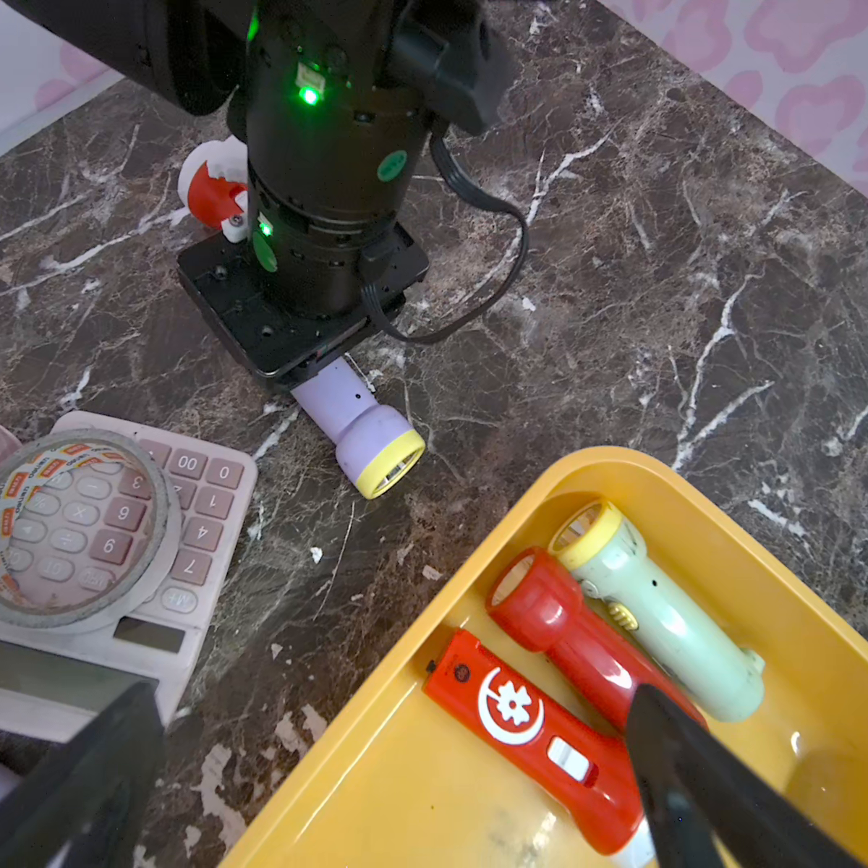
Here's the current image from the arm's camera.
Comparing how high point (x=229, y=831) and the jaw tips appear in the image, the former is lower.
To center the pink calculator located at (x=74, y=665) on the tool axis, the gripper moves 14.9cm to the left and 10.6cm down.
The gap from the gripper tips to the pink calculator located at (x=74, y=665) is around 20.5cm.
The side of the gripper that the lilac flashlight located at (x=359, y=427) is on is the left.
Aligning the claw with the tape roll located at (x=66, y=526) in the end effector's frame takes 17.1cm to the left and 6.9cm down.
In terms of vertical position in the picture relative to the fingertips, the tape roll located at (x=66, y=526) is further up.
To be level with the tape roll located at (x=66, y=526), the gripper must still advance 14.4cm.
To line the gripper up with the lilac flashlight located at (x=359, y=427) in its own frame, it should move 1.9cm to the left and 3.1cm down.
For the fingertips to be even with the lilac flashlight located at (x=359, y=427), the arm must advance 17.7cm.
